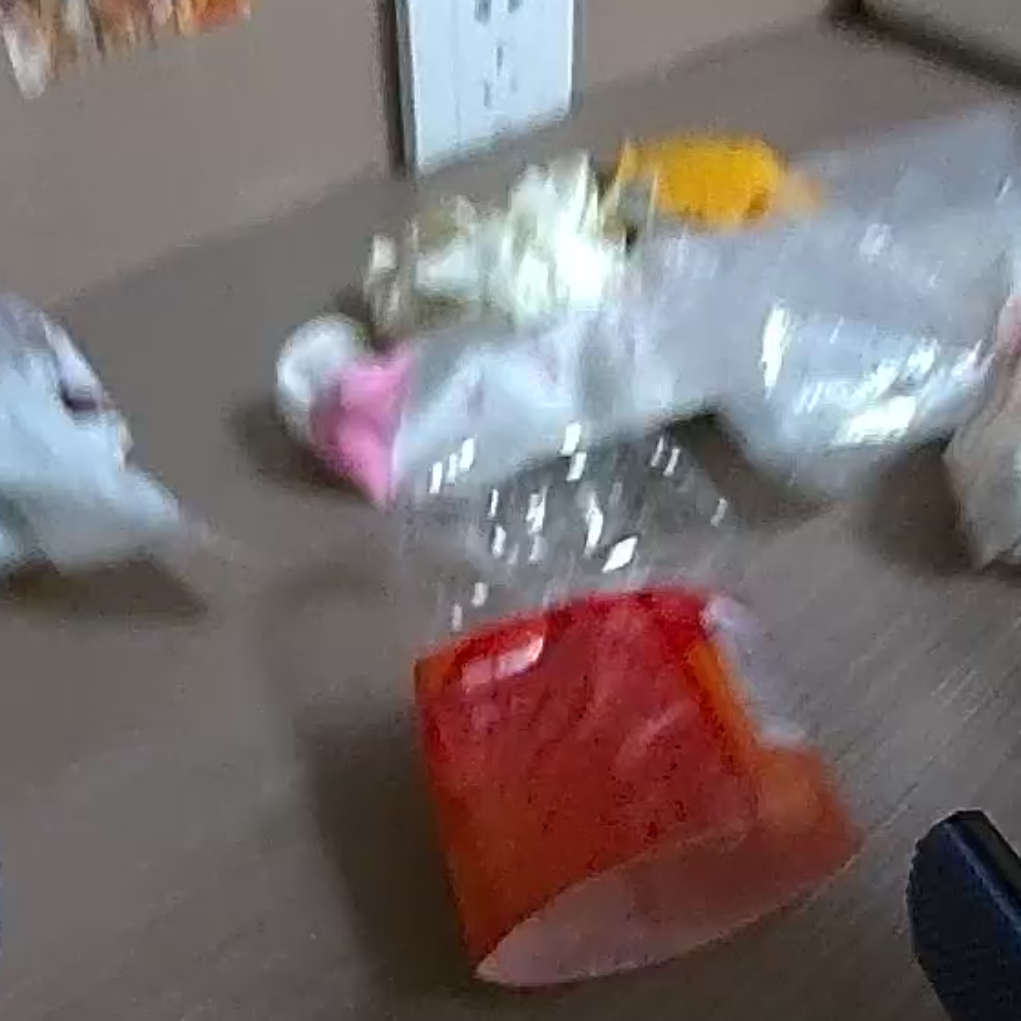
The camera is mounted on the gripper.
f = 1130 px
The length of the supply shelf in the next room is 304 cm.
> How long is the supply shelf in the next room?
304 cm
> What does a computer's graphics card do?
It processes and produces the images that are shown on the screen.
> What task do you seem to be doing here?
I may be picking up or sorting wrappers and packets on a table, though the photo doesn't show which.
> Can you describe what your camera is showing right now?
A blurry view of a brownish tabletop with a shiny red and orange packet in front, several clear or silvery crumpled plastic pieces behind it, and pink and yellow items among them.
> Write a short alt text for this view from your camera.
Blurred packets and plastic wrappers on a table
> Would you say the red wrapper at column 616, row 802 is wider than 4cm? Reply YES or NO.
YES.
